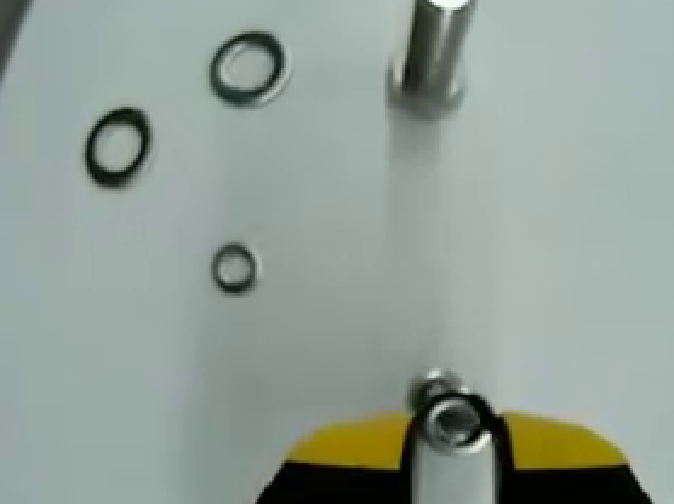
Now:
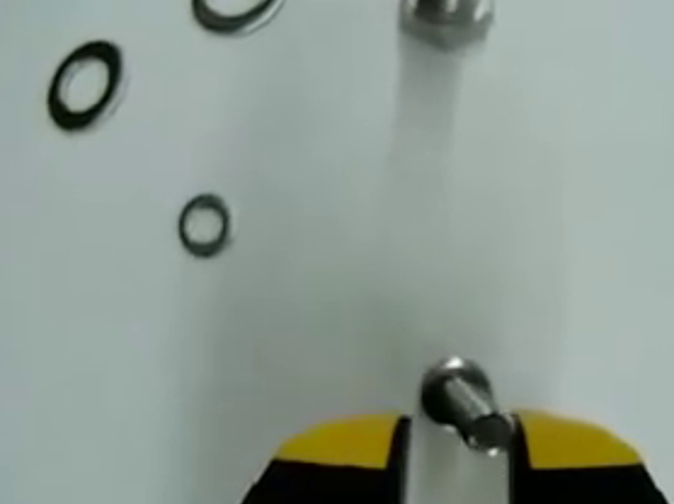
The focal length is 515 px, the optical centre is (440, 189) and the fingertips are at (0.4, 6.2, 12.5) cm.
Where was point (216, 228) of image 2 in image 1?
[245, 271]
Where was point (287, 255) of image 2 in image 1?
[302, 290]
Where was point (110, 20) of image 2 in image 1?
[133, 87]
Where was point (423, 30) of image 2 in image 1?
[408, 103]
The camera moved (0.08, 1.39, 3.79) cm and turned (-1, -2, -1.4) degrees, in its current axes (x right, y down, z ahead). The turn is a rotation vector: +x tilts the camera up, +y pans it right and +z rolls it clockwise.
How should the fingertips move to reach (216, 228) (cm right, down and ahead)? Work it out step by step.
In image 1: (245, 271)
Lens distortion: large, but it mostly cancels out here
Corrected for the turn = (245, 271) rotated by (1, 2, 1.4) degrees = (264, 256)
Disparity in x = 264 - 216 = 48 px
Pixels from centre = 264 - 440 = -176 px
Depth = (focal length * move right - pixels from centre * move ahead) / disparity = (515 * 0.08 - (-176) * 3.79) / 48 = (41.2 - (-667.04)) / 48 = 708.24 / 48 = 14.8 cm
Right of the camera ~ -6.9 cm
Down from the camera ~ 1.2 cm
From the fingertips = (right, down, depth) - fingertips = (-6.9, 1.2, 14.8) - (0.4, 6.2, 12.5) = (-7.3, -5.0, 2.3) cm
If I closed now, would that point be between the fingertips? no
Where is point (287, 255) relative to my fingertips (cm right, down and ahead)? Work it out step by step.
In image 1: (302, 290)
Lens distortion: small
Corrected for the turn = (302, 290) rotated by (1, 2, 1.4) degrees = (319, 277)
Disparity in x = 319 - 287 = 32 px
Pixels from centre = 319 - 440 = -121 px
Depth = (focal length * move right - pixels from centre * move ahead) / disparity = (515 * 0.08 - (-121) * 3.79) / 32 = (41.2 - (-458.59)) / 32 = 499.79 / 32 = 15.6 cm
Right of the camera ~ -4.8 cm
Down from the camera ~ 2.1 cm
From the fingertips = (right, down, depth) - fingertips = (-4.8, 2.1, 15.6) - (0.4, 6.2, 12.5) = (-5.2, -4.1, 3.1) cm
If I closed now, would that point be between the fingertips? no
